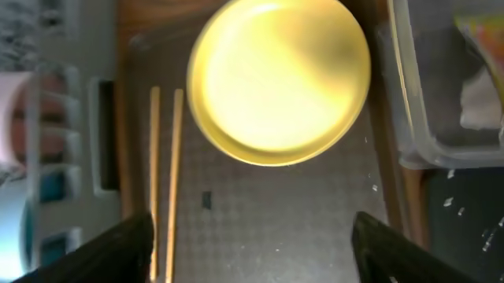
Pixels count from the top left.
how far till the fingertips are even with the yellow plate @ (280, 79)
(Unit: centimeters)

20.5cm

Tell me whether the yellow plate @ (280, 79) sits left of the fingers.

no

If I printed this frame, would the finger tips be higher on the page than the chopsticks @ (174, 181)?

no

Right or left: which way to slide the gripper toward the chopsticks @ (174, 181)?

left

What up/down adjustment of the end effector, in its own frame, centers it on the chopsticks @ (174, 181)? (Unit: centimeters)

10.1cm down

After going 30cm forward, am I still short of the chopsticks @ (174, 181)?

no

